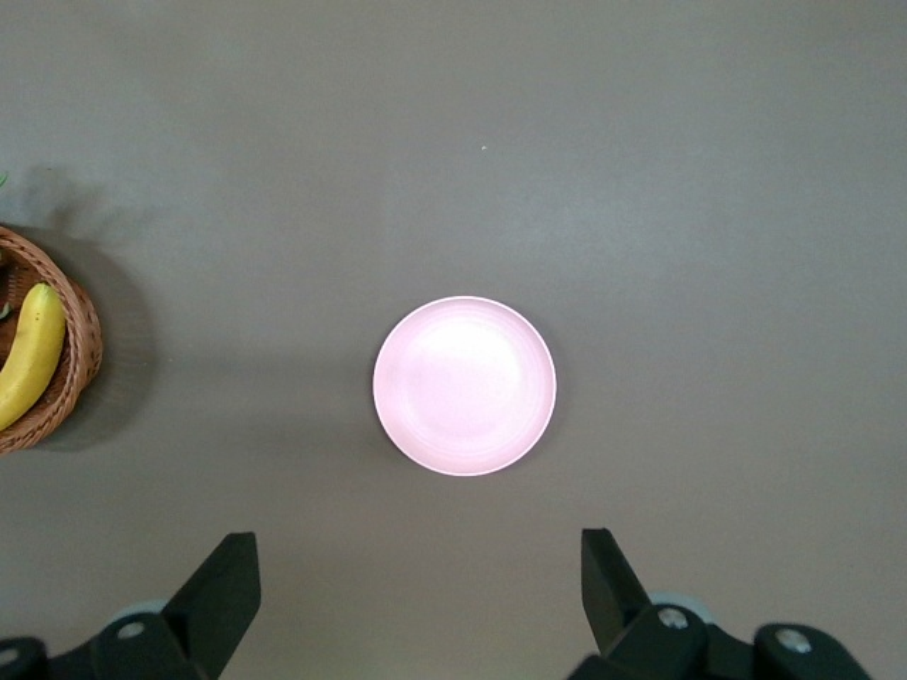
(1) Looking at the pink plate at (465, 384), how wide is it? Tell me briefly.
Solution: Somewhere near 7.8 inches.
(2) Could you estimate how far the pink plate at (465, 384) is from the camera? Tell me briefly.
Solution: Estimated at 23.8 inches.
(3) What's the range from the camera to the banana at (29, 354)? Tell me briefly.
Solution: 22.4 inches from the camera.
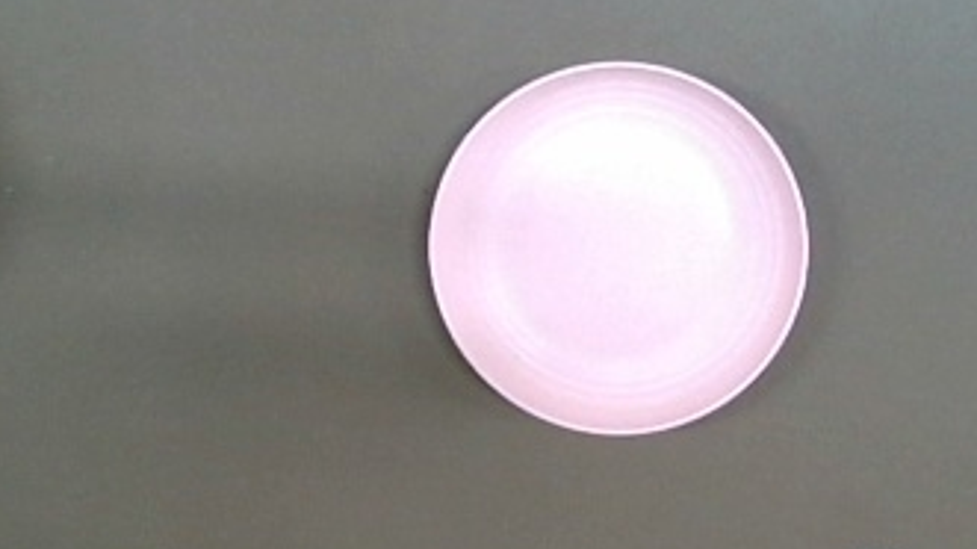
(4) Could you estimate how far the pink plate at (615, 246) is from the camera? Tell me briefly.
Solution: Estimated at 23.9 inches.
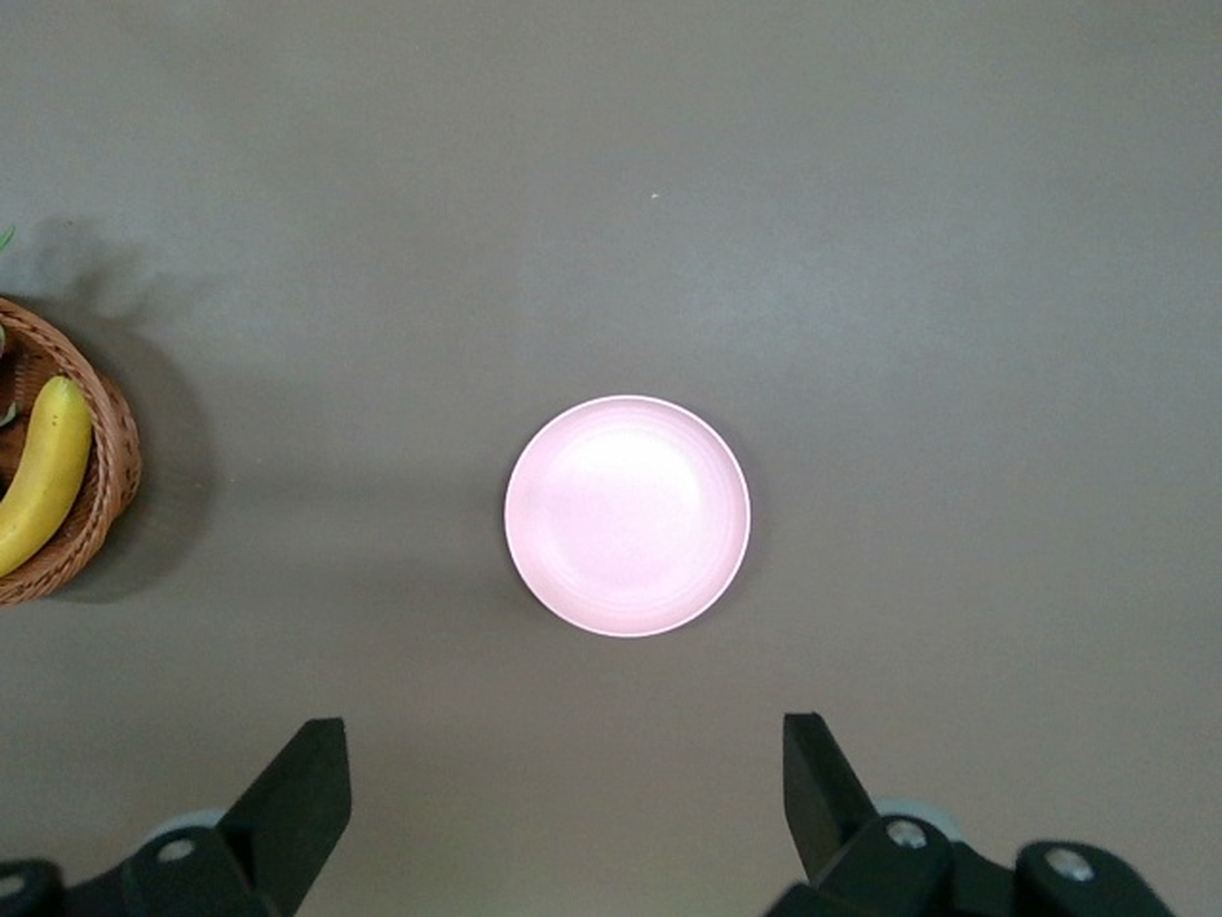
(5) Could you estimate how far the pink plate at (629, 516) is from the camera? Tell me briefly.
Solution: Estimated at 23.9 inches.
